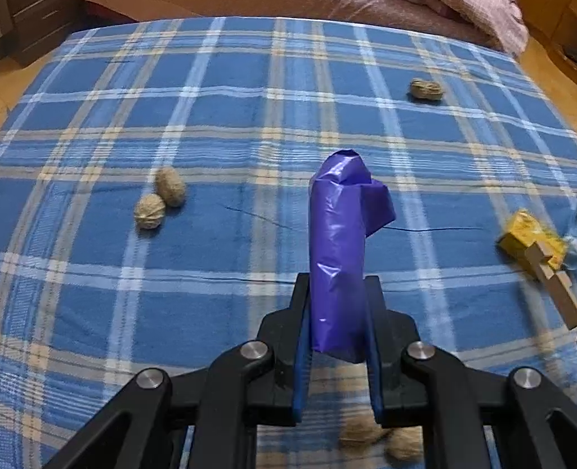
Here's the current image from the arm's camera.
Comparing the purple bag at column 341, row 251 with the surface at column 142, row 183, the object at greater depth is the surface at column 142, row 183.
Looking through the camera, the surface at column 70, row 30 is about 49 in away.
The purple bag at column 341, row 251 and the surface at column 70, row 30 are 74 in apart.
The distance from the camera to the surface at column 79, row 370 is 5 in.
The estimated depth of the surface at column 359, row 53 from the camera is 11 in.
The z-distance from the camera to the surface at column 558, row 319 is 6 in.
